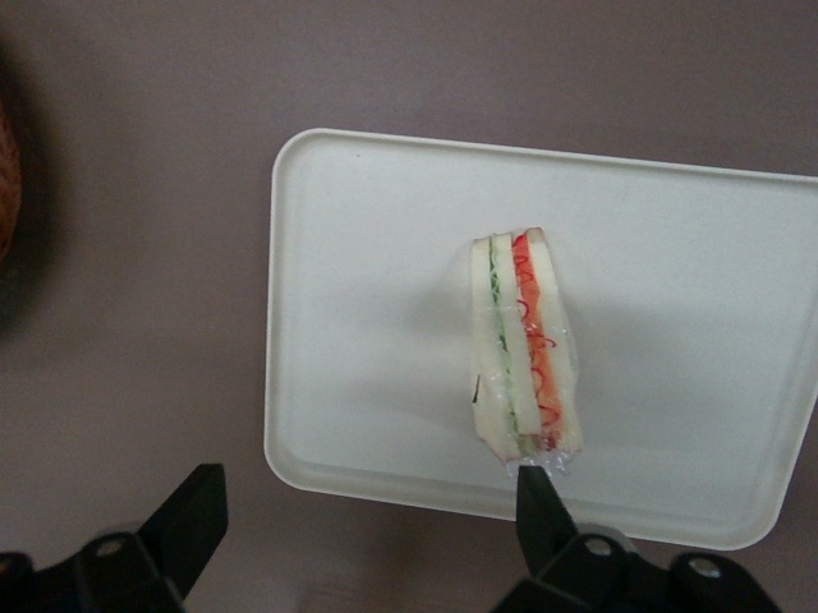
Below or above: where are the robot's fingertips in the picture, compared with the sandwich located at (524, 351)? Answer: Below
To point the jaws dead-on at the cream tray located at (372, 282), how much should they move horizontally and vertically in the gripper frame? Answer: Left by 1.5 centimetres, up by 4.2 centimetres
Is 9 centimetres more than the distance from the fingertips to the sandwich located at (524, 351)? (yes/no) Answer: No
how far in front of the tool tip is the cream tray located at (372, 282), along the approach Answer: 19.5 centimetres
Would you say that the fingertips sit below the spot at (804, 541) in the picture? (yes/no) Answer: No
